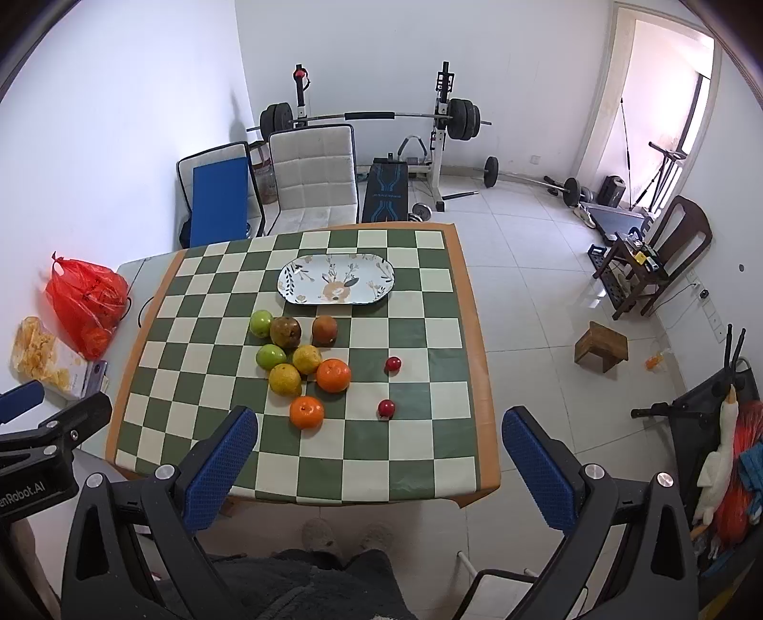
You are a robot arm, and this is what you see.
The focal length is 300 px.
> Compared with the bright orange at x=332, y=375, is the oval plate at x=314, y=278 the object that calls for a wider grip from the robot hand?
yes
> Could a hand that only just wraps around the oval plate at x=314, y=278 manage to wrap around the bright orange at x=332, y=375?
yes
